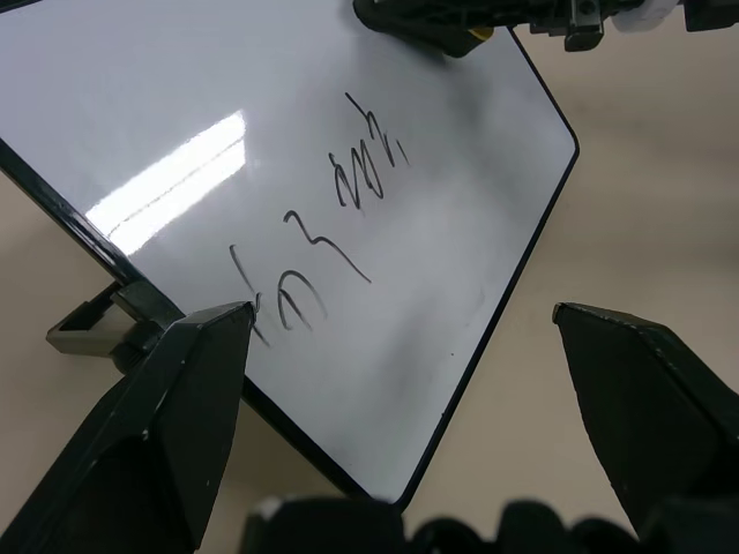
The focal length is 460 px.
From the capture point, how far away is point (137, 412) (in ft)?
0.20

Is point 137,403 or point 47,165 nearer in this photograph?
point 137,403

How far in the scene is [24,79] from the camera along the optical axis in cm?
11.5

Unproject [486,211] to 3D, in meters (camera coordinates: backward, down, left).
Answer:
(-0.220, -0.033, -0.057)

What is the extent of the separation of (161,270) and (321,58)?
10.8 cm

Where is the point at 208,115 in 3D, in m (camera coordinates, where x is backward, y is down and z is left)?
(-0.144, -0.052, 0.050)

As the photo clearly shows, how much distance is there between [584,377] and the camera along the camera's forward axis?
0.09 metres

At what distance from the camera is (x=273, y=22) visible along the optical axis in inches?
6.64

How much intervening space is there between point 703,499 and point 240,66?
0.17 m

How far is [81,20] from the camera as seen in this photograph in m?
0.13

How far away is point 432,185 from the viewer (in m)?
0.20

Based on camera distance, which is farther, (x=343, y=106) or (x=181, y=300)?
(x=343, y=106)

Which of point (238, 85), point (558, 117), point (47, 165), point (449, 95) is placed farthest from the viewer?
point (558, 117)

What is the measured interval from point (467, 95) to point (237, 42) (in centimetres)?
12.4

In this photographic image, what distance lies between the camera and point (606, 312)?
9.3 centimetres

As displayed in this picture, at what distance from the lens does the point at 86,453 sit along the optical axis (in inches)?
2.23

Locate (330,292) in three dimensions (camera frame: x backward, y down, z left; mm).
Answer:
(-157, 4, 13)

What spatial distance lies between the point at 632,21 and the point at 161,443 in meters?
0.24

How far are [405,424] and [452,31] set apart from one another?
177 millimetres

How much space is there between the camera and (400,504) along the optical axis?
0.15 m

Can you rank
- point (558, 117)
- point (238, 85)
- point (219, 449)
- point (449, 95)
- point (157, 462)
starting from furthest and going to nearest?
point (558, 117) → point (449, 95) → point (238, 85) → point (219, 449) → point (157, 462)

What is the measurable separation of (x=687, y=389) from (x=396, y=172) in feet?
0.47
